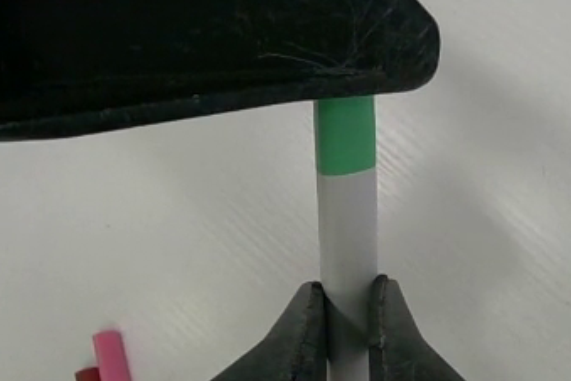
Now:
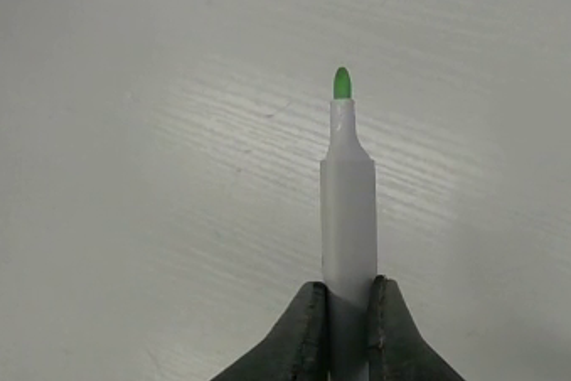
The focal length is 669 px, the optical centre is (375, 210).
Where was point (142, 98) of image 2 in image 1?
[447, 234]
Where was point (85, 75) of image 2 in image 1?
[397, 186]
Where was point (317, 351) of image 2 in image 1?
on the gripper
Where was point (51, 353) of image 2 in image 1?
out of view
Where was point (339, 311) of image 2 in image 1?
on the gripper
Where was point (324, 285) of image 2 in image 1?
on the gripper
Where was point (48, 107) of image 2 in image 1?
hidden
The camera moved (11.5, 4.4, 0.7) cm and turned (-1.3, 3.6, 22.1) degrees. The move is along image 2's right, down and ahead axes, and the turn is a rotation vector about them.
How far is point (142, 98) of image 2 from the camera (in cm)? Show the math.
In image 1: (447, 234)
Lens distortion: small
Without the rotation = (447, 234) rotated by (1.3, -3.6, -22.1) degrees = (407, 198)
Shift in x = 407 − 142 = 265 px
Pixels from centre = 407 − 375 = 32 px
Depth = (focal length × move right − pixels from centre × move ahead) ÷ shift = (669 × 11.5 − 32 × 0.7) ÷ 265 = (7693.5 − 22.4) ÷ 265 = 7671.1 ÷ 265 = 28.9 cm
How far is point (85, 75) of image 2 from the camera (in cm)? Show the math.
In image 1: (397, 186)
Lens distortion: small
Without the rotation = (397, 186) rotated by (1.3, -3.6, -22.1) degrees = (342, 173)
Shift in x = 342 − 85 = 257 px
Pixels from centre = 342 − 375 = -33 px
Depth = (focal length × move right − pixels from centre × move ahead) ÷ shift = (669 × 11.5 − (-33) × 0.7) ÷ 257 = (7693.5 − (-23.1)) ÷ 257 = 7716.6 ÷ 257 = 30.0 cm
